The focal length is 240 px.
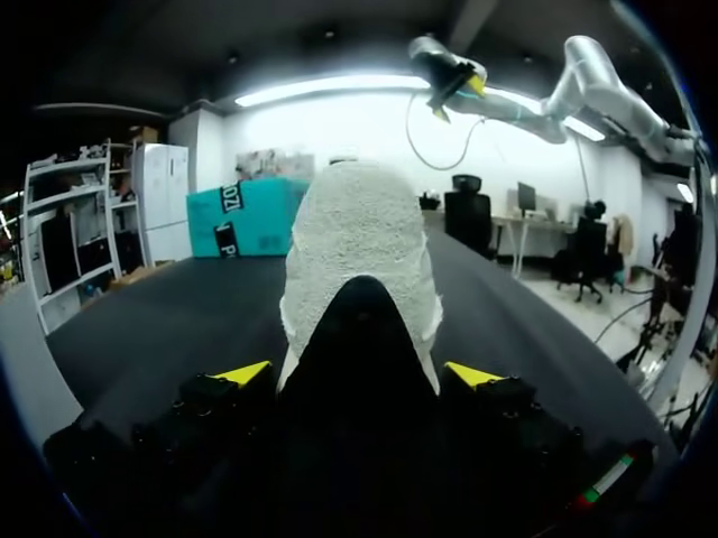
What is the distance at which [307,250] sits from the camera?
0.090m

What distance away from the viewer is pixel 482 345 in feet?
0.534

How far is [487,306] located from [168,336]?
329mm

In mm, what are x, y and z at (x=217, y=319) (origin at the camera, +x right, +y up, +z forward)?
(-146, -46, 208)

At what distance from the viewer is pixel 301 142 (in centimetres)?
291.5

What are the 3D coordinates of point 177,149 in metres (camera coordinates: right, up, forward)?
(-2.449, 1.693, 2.143)

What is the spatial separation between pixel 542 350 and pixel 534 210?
3518mm

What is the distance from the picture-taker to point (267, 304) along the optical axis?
246mm

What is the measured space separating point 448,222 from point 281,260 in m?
1.910

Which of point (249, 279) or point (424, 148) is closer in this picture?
point (249, 279)

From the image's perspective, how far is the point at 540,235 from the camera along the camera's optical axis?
2.820m

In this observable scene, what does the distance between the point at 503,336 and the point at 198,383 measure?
0.688 ft

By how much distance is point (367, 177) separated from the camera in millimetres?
85

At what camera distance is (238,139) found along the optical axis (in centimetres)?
295.9

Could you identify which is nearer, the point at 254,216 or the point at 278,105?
the point at 254,216

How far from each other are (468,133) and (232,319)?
3519 millimetres

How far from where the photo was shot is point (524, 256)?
9.741ft

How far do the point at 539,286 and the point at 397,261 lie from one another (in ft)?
9.823

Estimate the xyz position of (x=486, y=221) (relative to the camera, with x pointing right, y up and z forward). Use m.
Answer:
(1.102, 0.470, 1.820)

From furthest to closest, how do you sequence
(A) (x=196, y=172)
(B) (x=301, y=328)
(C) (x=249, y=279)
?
1. (A) (x=196, y=172)
2. (C) (x=249, y=279)
3. (B) (x=301, y=328)

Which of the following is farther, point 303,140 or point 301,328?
point 303,140

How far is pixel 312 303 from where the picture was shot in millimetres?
91

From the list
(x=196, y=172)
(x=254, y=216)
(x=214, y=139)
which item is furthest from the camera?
(x=214, y=139)
